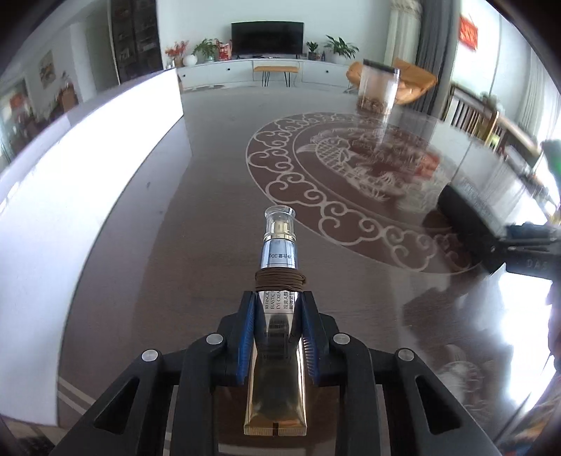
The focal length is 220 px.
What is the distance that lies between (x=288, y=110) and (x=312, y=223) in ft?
0.871

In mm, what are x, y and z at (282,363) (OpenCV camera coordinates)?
(3, 55, 88)

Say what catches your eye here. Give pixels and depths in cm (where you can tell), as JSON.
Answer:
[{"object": "white raised panel", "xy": [87, 168]}, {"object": "clear cylindrical jar", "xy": [378, 87]}, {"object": "pale dragon medallion", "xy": [333, 155], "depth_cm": 23.4}]

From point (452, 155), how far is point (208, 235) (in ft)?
1.463

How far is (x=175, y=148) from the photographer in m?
0.245

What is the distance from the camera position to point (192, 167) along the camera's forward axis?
216mm

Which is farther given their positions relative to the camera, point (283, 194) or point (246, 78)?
point (246, 78)

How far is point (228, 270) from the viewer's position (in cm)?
14.3

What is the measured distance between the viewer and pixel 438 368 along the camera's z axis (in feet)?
0.317

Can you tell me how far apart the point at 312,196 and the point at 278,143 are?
4.01 inches

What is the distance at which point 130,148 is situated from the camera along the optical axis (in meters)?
0.199

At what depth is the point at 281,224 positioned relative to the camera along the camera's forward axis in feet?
0.425

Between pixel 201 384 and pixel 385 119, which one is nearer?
pixel 201 384

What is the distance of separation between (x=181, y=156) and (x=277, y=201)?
144 mm

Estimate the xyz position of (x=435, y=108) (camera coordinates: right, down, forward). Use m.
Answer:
(1.747, -1.463, 1.531)

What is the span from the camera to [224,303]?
12.9 centimetres

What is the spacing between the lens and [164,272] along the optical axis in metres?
0.140
